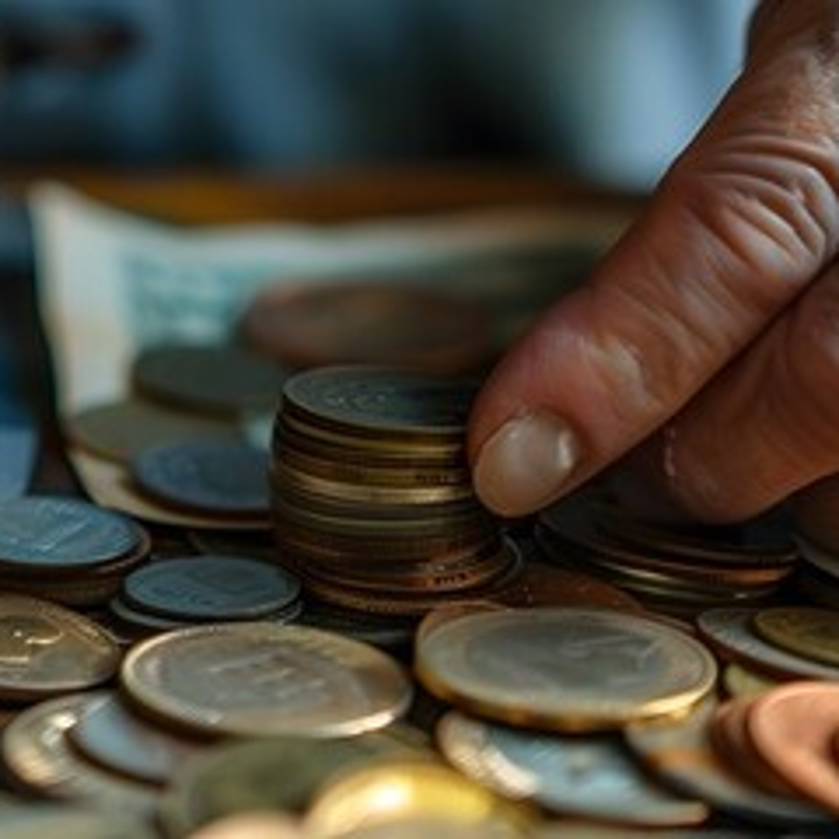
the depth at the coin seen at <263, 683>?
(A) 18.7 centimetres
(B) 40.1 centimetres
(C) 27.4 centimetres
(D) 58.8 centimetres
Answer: B
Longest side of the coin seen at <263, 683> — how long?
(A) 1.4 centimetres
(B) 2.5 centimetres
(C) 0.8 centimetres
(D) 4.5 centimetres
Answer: B
